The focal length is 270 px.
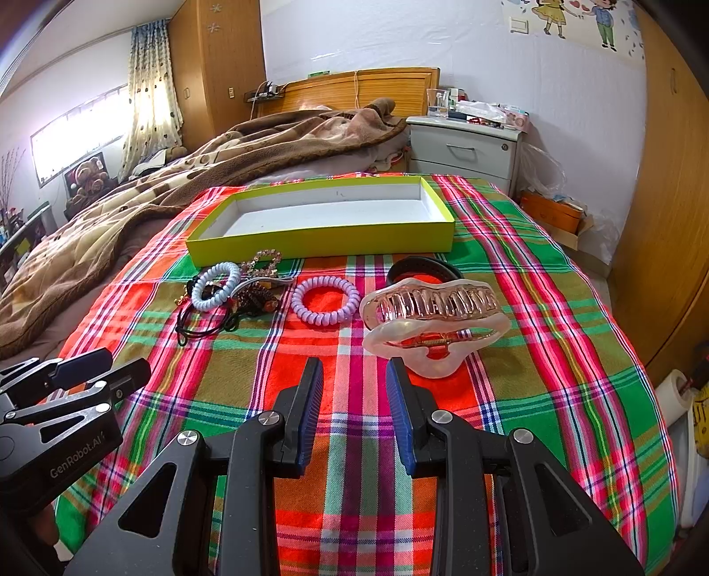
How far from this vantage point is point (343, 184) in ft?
1.182

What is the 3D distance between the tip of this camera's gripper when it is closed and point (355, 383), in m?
0.033

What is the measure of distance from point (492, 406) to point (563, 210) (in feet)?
3.727

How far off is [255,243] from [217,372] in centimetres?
13.4

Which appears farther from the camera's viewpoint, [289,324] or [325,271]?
[325,271]

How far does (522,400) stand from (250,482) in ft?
0.507

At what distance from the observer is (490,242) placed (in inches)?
10.44

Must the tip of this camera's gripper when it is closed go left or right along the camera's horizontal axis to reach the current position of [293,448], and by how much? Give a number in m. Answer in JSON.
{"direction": "left", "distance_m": 0.018}

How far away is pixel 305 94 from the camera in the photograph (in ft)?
4.720

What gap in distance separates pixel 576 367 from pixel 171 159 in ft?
8.821

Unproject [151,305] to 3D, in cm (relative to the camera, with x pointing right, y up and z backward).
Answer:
(-20.6, -0.9, -22.4)

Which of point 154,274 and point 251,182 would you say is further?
point 251,182

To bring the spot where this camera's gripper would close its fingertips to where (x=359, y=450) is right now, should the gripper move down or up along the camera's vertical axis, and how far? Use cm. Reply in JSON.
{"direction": "down", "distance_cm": 4.3}

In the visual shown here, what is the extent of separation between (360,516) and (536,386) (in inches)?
5.19

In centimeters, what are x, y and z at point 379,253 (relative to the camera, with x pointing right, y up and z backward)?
(2.6, 4.3, -26.0)

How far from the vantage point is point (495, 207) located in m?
0.339

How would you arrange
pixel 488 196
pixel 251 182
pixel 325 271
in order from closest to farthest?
pixel 325 271 → pixel 488 196 → pixel 251 182

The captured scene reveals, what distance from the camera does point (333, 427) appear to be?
13.5cm

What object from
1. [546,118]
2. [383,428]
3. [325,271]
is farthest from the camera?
[546,118]

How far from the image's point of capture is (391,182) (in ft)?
1.163

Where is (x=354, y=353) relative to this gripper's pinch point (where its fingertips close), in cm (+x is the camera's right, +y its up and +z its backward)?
(0.0, 0.0, -4.8)

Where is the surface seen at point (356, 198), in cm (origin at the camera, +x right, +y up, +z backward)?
(0.5, 13.9, -36.8)

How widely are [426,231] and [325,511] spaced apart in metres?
0.231

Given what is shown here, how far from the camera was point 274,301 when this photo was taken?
203mm

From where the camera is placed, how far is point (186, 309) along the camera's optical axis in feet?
0.699

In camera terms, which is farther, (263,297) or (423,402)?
(263,297)

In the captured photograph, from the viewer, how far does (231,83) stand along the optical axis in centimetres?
144.1
